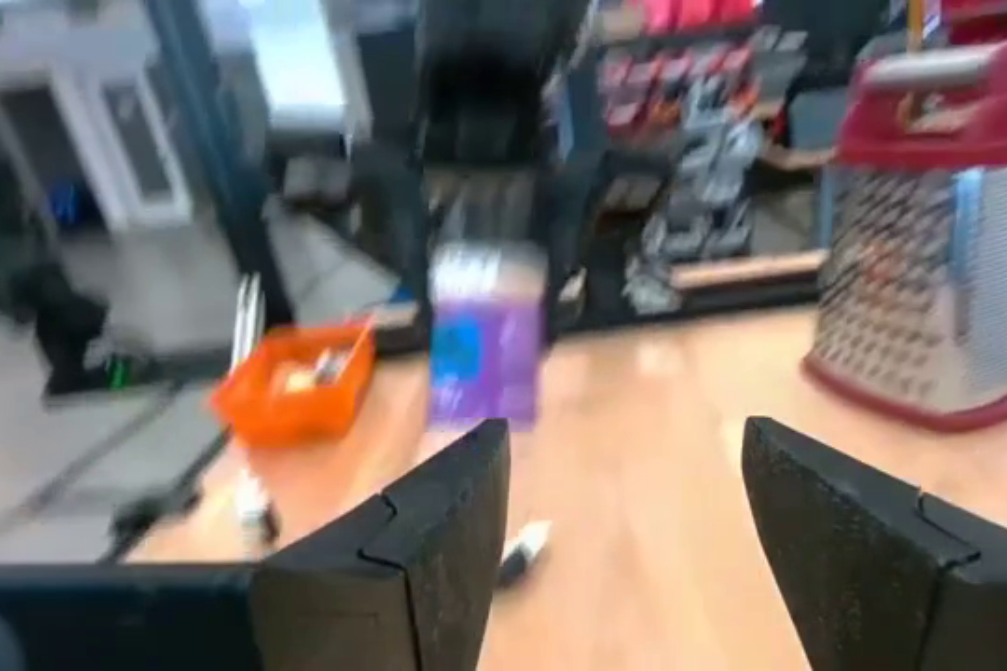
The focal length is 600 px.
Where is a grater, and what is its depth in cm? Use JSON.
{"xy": [925, 315], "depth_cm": 40.6}
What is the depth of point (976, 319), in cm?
39.5
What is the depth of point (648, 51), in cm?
205.1
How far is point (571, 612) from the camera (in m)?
0.317
